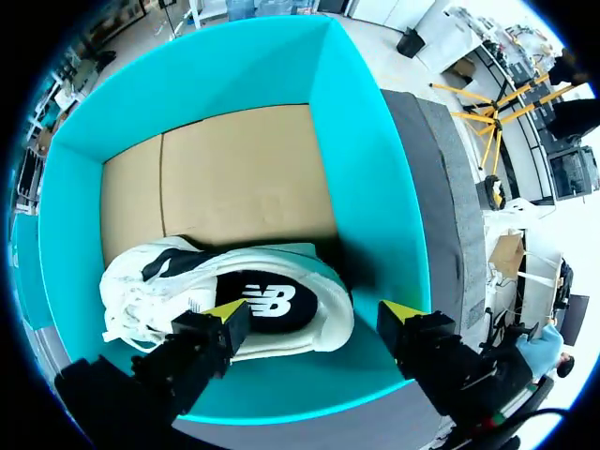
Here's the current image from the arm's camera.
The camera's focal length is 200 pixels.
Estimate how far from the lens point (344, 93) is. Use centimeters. About 12.8 cm from the camera.
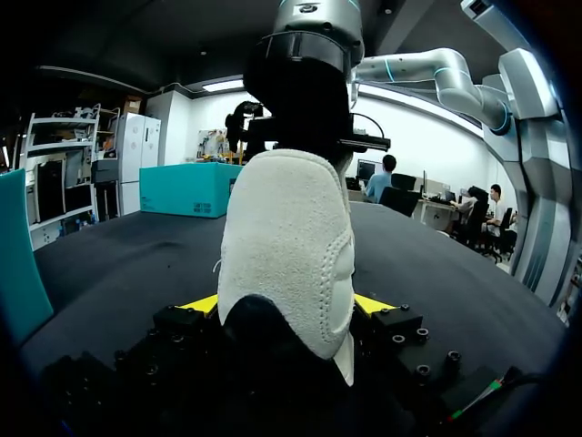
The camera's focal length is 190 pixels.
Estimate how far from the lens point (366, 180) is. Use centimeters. About 277.3 cm from the camera.
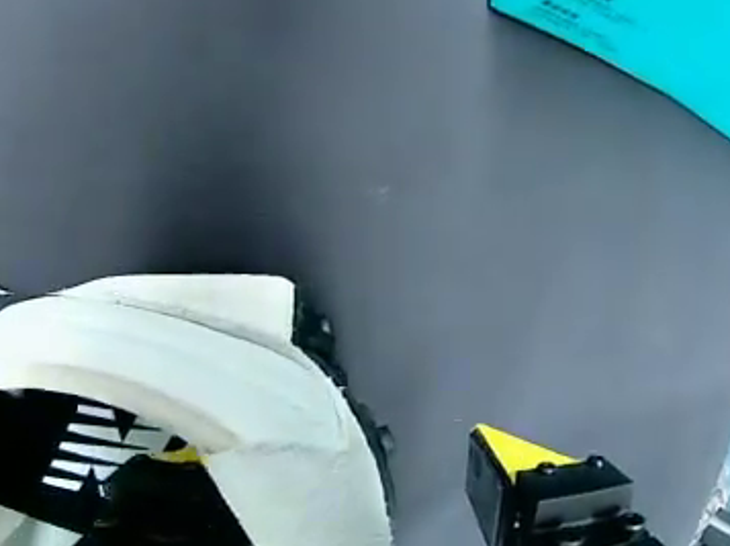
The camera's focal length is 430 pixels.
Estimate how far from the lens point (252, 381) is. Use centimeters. About 7.9 cm from the camera.
